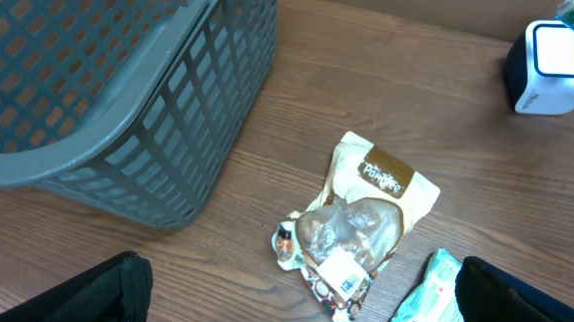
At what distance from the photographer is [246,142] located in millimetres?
501

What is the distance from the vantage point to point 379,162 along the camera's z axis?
0.443 m

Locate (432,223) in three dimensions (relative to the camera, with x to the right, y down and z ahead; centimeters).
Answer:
(19.6, 8.5, 42.8)

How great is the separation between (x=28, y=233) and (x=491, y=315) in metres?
0.552

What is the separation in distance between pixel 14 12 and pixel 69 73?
0.309 ft

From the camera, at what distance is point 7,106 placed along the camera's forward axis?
15.35 inches

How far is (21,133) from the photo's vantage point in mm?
410

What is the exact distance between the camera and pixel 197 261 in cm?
42.2

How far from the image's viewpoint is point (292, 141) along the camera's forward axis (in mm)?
497

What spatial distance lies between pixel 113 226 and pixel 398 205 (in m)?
0.384

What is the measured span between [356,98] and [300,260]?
28.3 centimetres

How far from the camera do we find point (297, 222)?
1.316 ft

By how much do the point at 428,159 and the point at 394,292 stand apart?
19.9 centimetres

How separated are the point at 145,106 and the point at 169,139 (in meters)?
0.062

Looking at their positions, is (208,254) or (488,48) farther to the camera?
(488,48)

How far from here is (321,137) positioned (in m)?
0.498

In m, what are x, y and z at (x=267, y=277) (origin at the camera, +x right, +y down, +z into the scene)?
(-0.025, 0.146, 0.409)

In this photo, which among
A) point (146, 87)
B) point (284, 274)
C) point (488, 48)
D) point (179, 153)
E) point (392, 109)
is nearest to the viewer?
point (146, 87)

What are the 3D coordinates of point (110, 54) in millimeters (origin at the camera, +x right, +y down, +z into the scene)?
(-280, -170, 522)

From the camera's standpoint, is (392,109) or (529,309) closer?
(529,309)

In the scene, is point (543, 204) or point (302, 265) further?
point (543, 204)

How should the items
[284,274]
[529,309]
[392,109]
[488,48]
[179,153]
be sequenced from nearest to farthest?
[529,309] < [179,153] < [284,274] < [392,109] < [488,48]

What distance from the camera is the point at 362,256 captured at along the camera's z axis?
386 millimetres
